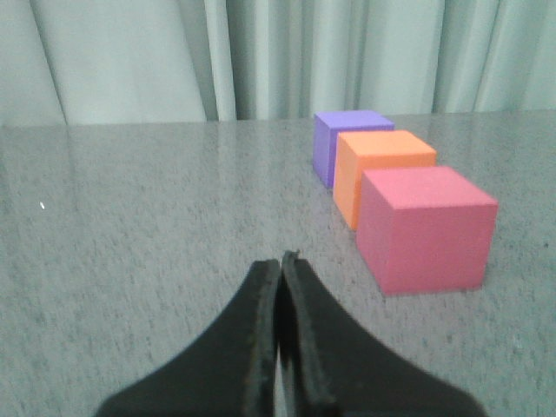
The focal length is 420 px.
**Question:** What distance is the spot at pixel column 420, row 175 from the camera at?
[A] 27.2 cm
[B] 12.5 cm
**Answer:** A

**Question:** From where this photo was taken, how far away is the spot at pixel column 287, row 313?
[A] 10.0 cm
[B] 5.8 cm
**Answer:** A

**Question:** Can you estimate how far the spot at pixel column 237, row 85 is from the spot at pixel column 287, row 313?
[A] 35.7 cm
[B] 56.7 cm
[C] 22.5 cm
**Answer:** B

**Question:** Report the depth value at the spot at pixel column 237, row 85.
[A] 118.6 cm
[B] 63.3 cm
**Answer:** B

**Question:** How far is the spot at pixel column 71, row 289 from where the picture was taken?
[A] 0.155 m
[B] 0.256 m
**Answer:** B

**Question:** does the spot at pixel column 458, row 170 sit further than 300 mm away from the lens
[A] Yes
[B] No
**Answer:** A

